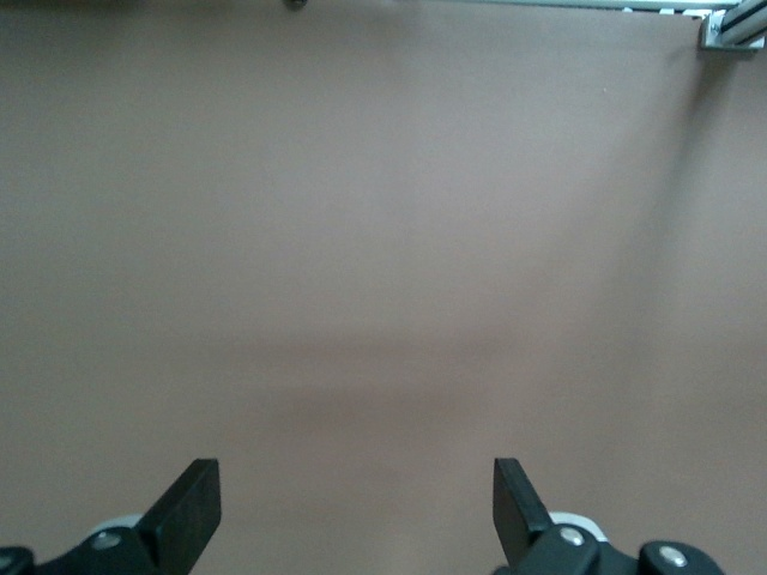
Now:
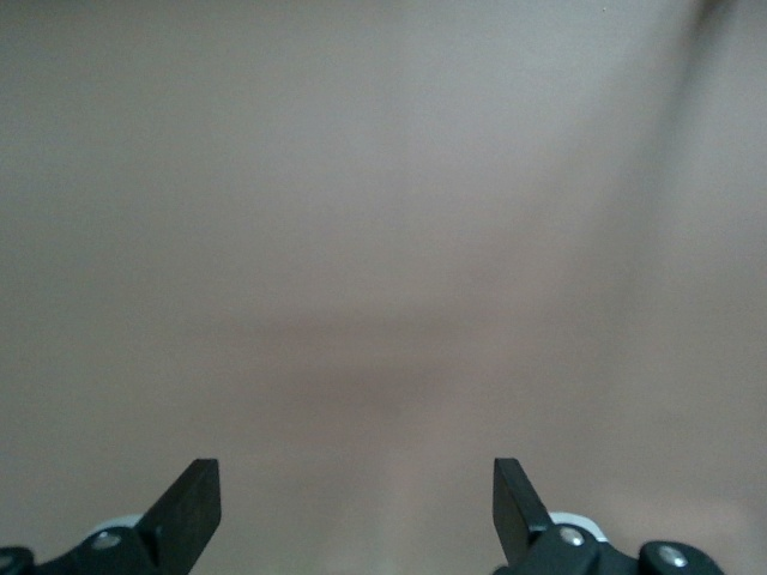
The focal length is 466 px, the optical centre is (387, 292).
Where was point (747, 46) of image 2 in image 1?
[740, 125]
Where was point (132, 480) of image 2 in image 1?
hidden
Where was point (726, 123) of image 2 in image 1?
[725, 197]
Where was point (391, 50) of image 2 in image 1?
[400, 122]
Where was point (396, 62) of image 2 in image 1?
[404, 133]
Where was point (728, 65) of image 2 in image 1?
[723, 142]
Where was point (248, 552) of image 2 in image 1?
out of view
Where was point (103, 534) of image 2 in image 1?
on the gripper
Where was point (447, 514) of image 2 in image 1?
out of view
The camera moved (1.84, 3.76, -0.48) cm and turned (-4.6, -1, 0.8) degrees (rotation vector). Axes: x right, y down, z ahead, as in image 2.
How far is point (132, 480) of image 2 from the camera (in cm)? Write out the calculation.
Match in image 1: hidden, so can't triangulate
Estimated depth ≈ 68.2 cm
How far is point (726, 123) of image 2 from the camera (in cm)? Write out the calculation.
Match in image 1: (725, 197)
Lens distortion: small
Without the rotation = (725, 197) rotated by (4.6, 1, -0.8) degrees = (743, 151)
Shift in y = 151 - 123 = 28 px
Pixels from centre = 151 - 292 = -141 px
Depth = (focal length × move down - pixels from centre × move ahead) / shift = (466 × 3.76 - (-141) × (-0.48)) / 28 = (1752.16 - 67.68) / 28 = 1684.48 / 28 = 60.2 cm
